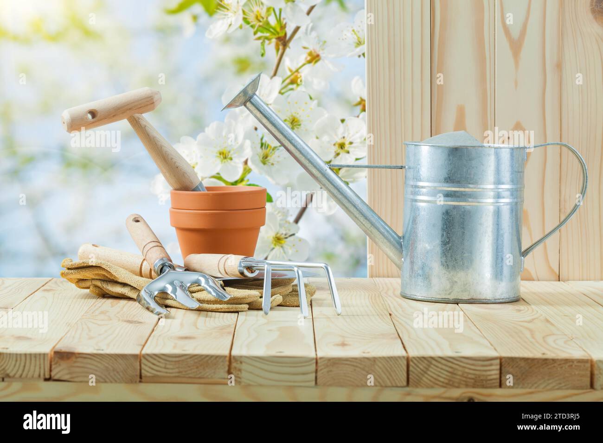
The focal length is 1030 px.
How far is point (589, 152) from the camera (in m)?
1.124
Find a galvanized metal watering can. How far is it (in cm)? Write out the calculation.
Position in the image: (438, 211)
Endpoints: (227, 105), (529, 253)
Span in pixels = √((529 - 227)² + (253 - 105)²) = 336 px
Actual span ≈ 32.9 cm
Depth = focal length · actual span / span in pixels = 1030 · 32.9 / 336 = 100.9 cm
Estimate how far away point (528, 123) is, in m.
1.128
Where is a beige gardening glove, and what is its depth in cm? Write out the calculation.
Position in the image: (133, 286)
Endpoints: (60, 275), (309, 298)
Span in pixels = √((309 - 60)² + (298 - 275)²) = 250 px
Actual span ≈ 25.2 cm
Depth = focal length · actual span / span in pixels = 1030 · 25.2 / 250 = 103.8 cm
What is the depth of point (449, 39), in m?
1.130
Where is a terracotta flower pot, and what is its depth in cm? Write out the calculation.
Position in the image: (219, 218)
Endpoints: (170, 224), (265, 215)
Span in pixels = √((265 - 170)² + (224 - 215)²) = 95 px
Actual span ≈ 10.0 cm
Depth = focal length · actual span / span in pixels = 1030 · 10.0 / 95 = 108.4 cm
